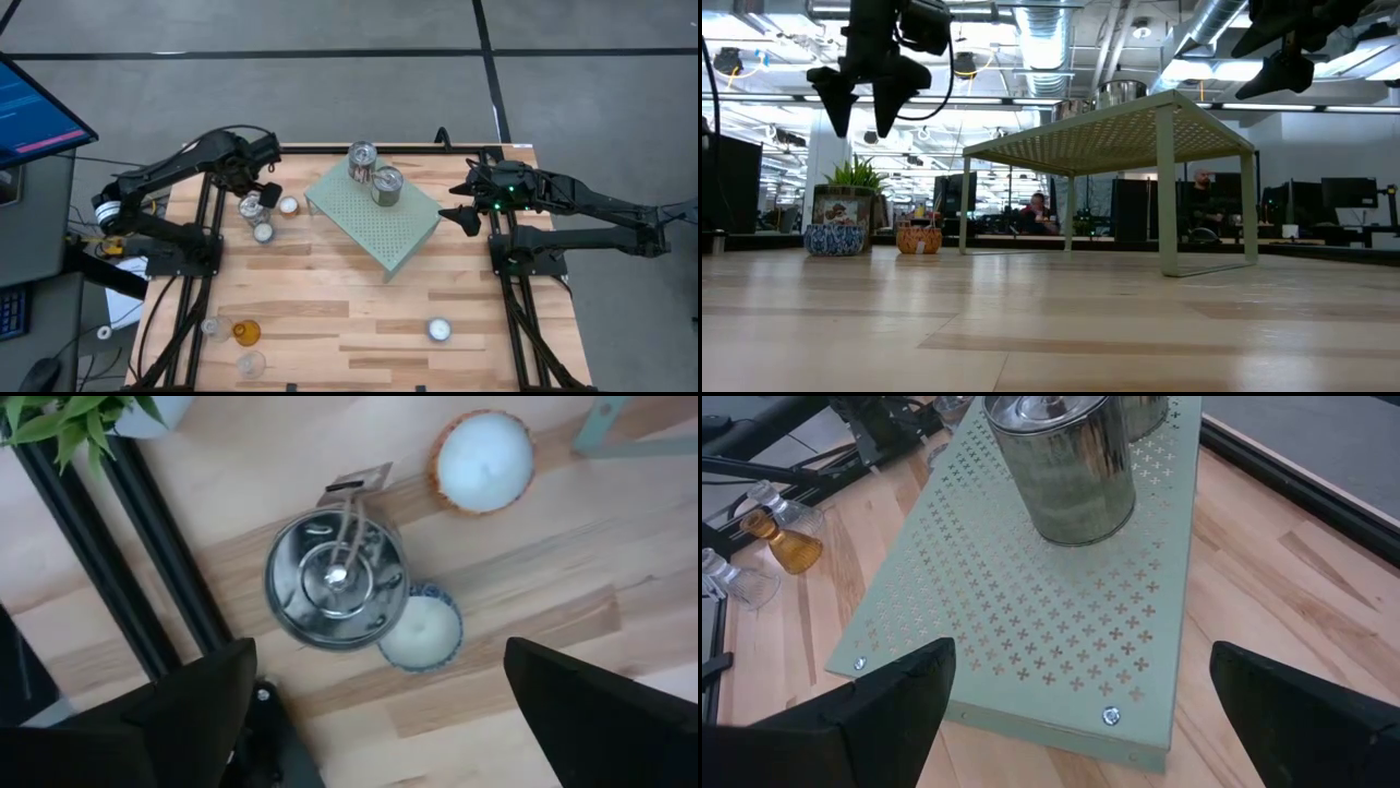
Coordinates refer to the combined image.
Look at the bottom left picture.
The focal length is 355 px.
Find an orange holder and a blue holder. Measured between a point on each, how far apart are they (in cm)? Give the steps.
Orange holder: at (483, 461), depth ≈ 22.0 cm
Blue holder: at (419, 631), depth ≈ 25.8 cm
Difference in the image plane ≈ 11.5 cm
Depth difference = 25.8 - 22.0 = 3.8 cm
Distance = √(difference in the image plane² + depth difference²) = √(11.5² + 3.8²) = 12.1 cm
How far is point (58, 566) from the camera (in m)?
0.285
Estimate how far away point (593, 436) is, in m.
0.242
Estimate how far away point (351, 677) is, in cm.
30.9
